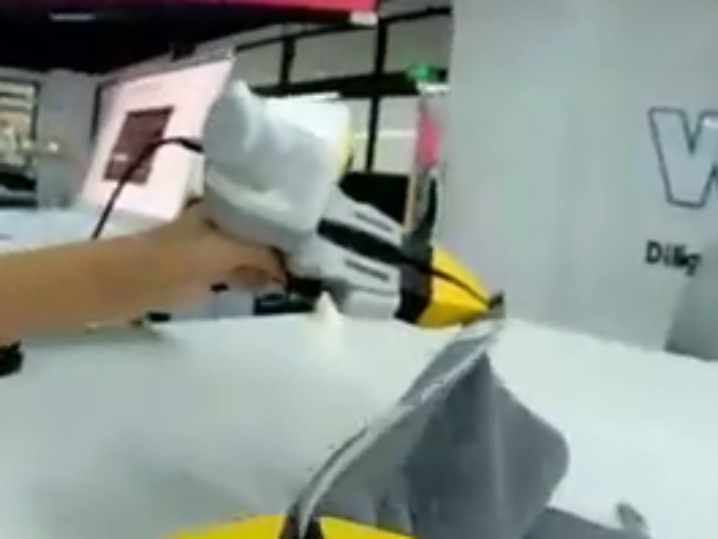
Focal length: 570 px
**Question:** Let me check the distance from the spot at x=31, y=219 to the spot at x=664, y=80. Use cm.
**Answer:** 270.3

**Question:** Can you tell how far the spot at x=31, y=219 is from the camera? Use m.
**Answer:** 0.699

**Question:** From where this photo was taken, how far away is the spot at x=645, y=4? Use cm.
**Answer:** 240.7

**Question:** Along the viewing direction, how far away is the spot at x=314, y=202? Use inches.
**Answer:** 11.4

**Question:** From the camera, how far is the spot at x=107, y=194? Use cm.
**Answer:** 77.6

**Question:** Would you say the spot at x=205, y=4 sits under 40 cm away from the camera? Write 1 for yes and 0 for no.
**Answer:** 0

